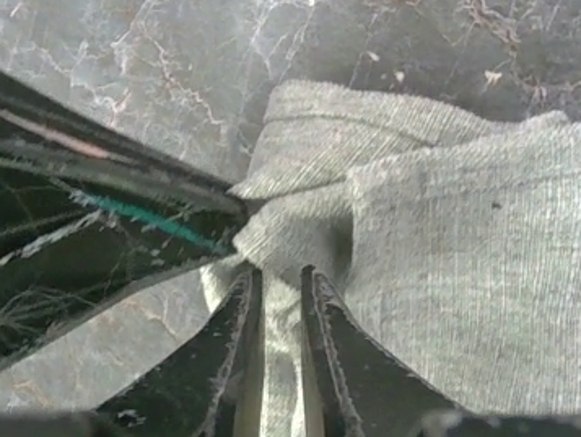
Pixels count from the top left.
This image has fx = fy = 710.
pixel (x=17, y=137) camera range (centimeters): 12
pixel (x=305, y=17) depth value (centimeters): 22
3D distance between pixel (x=152, y=256) and pixel (x=342, y=372) (centimeters): 7
camera range to pixel (x=165, y=61) (centimeters): 24
greater camera distance (pixel (x=152, y=256), pixel (x=342, y=372)): pixel (x=152, y=256)
depth reading for pixel (x=534, y=108) (centimeters): 17
